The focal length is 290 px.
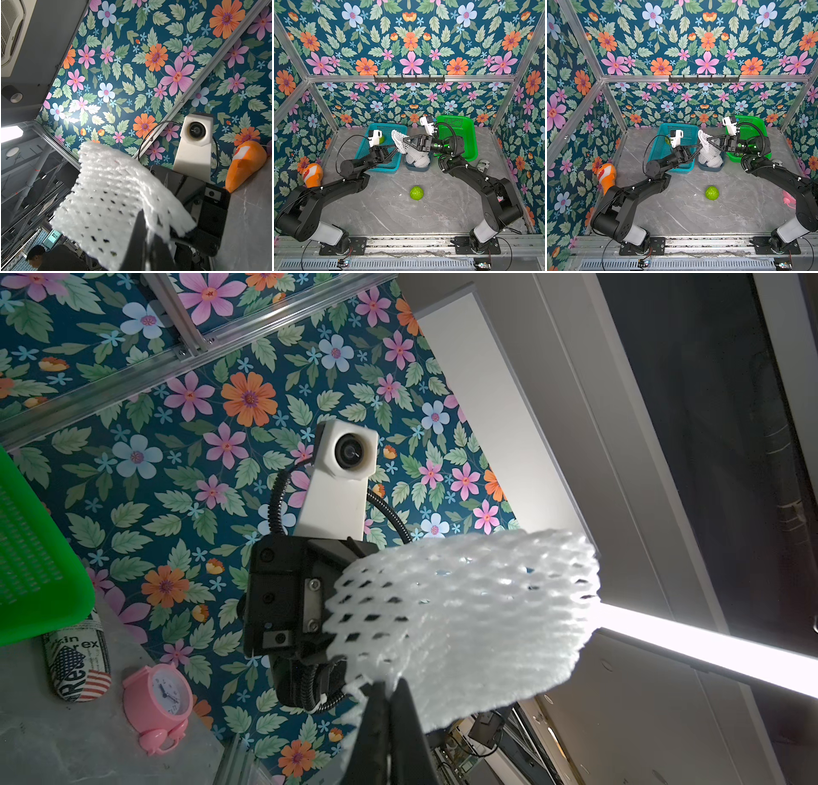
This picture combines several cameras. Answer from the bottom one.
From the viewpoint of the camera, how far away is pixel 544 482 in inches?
36.97

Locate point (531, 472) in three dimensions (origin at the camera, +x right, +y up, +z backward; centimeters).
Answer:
(44.0, 17.8, -92.1)

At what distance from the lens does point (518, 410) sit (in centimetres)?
90.2

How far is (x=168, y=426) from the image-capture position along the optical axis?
614 millimetres

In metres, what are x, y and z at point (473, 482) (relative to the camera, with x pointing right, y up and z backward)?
(0.229, 0.135, -0.843)

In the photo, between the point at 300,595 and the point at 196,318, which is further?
the point at 196,318

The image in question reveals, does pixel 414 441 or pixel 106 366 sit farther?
pixel 414 441

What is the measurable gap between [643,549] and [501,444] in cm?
163.8

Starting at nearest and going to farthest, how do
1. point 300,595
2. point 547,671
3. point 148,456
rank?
point 547,671
point 300,595
point 148,456

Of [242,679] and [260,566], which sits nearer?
[260,566]

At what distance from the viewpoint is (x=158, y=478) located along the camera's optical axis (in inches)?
24.12

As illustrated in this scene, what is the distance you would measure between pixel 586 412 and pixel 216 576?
192.0cm

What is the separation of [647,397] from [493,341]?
1.14 metres

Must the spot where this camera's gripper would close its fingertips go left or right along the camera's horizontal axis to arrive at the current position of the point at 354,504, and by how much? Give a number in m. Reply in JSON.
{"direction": "left", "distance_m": 0.027}

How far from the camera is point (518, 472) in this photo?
2.959ft

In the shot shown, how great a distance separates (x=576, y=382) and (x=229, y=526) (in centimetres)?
180.4

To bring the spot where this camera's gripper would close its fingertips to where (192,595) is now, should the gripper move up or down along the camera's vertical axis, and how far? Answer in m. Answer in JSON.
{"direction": "down", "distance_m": 0.086}

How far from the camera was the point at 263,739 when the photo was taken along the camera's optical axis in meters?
0.71

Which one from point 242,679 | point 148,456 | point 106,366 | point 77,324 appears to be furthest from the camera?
point 242,679

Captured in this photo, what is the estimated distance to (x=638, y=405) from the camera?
4.672ft

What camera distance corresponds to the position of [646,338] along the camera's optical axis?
1401mm

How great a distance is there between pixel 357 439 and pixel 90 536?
28.58 inches

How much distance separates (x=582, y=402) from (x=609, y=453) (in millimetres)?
324

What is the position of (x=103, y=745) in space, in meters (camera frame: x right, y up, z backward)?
(-0.419, -0.288, -0.409)

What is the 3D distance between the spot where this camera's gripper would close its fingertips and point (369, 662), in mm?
13

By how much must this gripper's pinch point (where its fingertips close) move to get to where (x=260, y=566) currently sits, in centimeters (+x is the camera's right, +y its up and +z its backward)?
(-7.6, 3.1, -6.7)

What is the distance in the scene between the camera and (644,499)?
1.66 m
